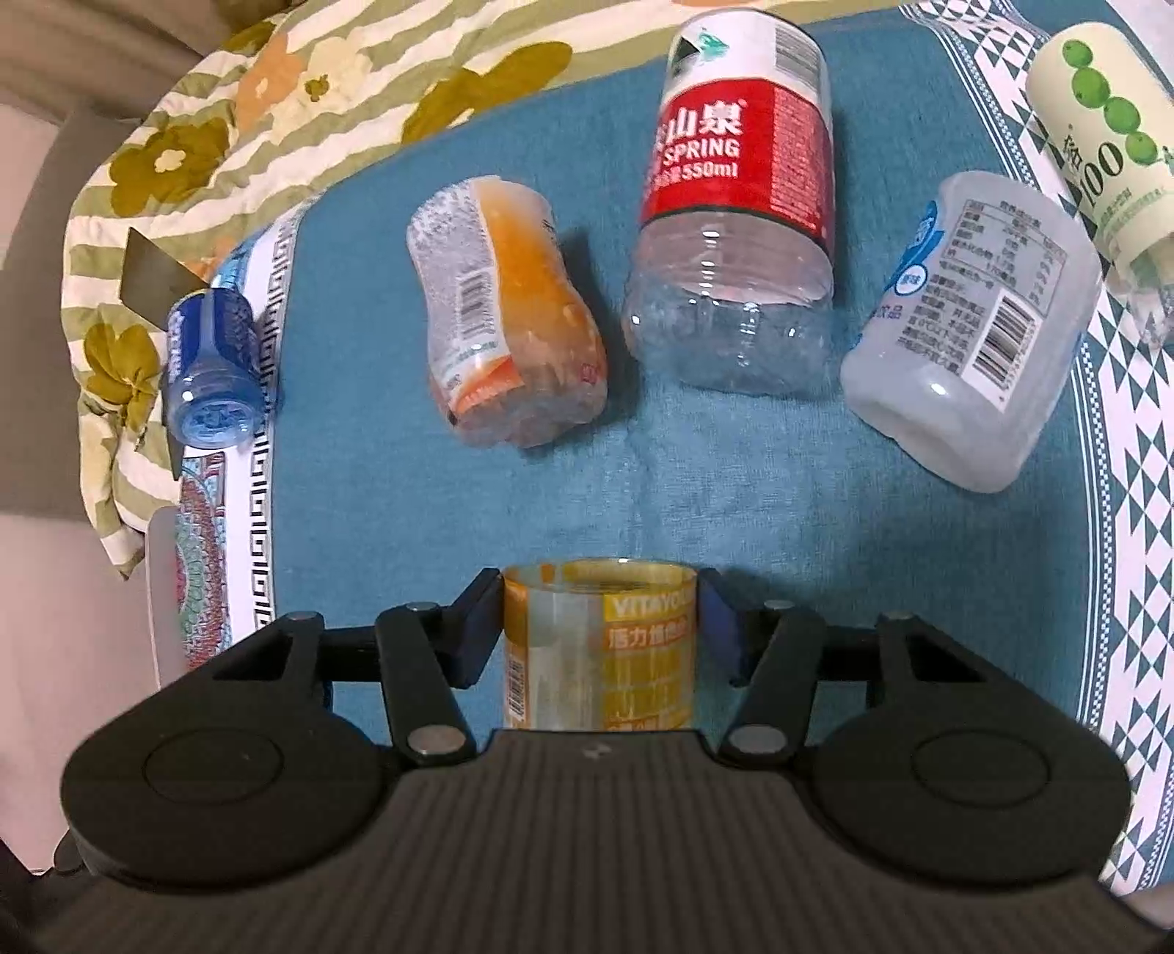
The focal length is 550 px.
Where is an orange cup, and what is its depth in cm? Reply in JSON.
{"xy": [507, 315], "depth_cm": 15.6}
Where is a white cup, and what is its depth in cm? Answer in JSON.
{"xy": [968, 330], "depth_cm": 10.1}
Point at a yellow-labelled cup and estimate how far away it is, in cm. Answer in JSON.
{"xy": [599, 646], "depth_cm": 11.5}
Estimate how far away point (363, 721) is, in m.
0.234
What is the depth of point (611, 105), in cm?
21.7
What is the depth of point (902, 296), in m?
0.117
